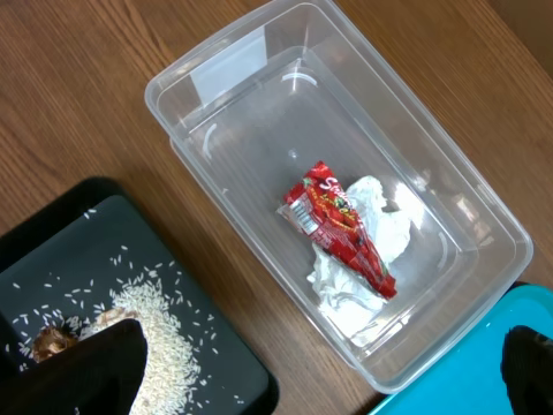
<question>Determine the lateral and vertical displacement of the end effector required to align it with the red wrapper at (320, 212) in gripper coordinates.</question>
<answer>0.4 centimeters left, 8.1 centimeters down</answer>
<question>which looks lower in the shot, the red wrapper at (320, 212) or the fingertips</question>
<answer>the fingertips</answer>
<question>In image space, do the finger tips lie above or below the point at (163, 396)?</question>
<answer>above</answer>
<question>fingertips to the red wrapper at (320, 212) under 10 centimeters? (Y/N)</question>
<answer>N</answer>
